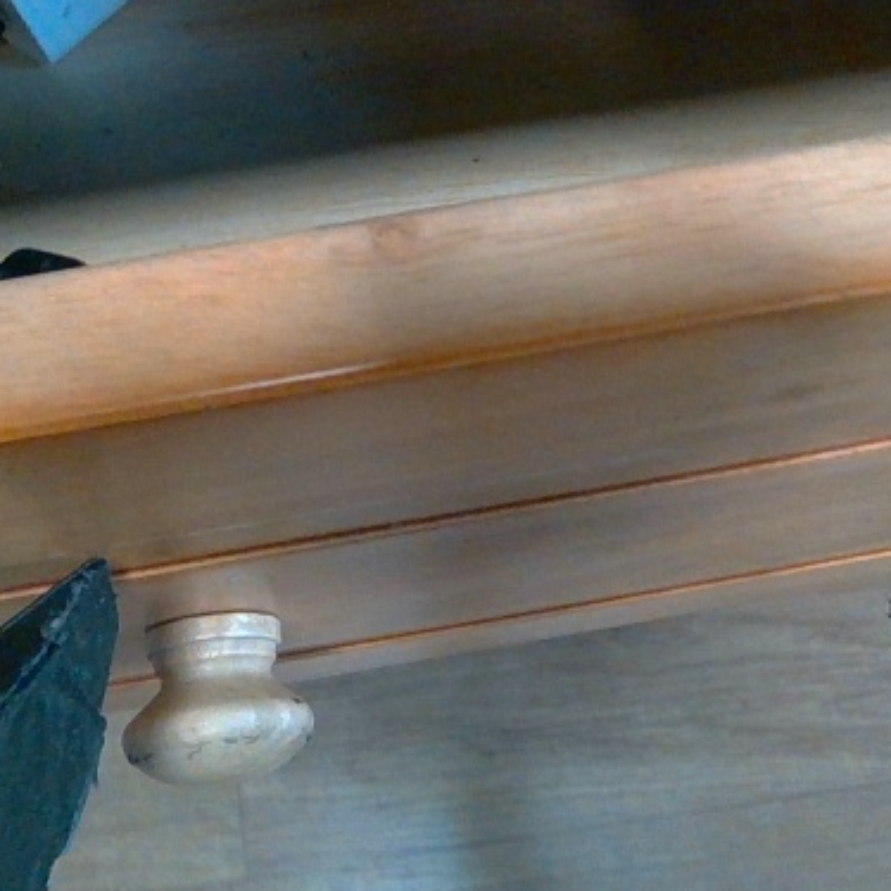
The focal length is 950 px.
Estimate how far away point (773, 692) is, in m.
0.420
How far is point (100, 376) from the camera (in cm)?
7.3
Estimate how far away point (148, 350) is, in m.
0.073
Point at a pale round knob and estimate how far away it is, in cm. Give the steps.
Location: (217, 694)
Edge pixels: (217, 614), (217, 780)
Size in the image = 780 − 614 = 166 px
Real size ≈ 2.1 cm
Depth = focal length × real size ÷ size in the image = 950 × 2.1 ÷ 166 = 12.0 cm
